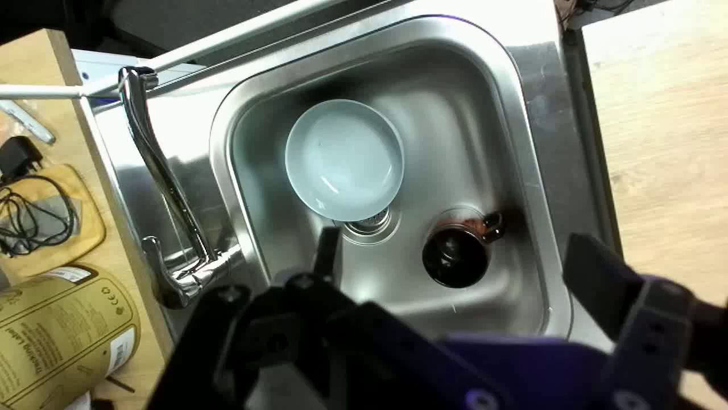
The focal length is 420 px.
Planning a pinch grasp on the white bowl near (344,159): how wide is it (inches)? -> 7.3
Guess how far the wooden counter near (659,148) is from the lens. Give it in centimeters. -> 45.3
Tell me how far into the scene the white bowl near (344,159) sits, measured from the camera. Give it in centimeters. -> 65.8
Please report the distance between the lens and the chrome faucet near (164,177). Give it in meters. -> 0.465
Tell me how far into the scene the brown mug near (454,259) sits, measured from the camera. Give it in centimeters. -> 57.6
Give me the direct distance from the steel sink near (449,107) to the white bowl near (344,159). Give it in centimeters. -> 17.7
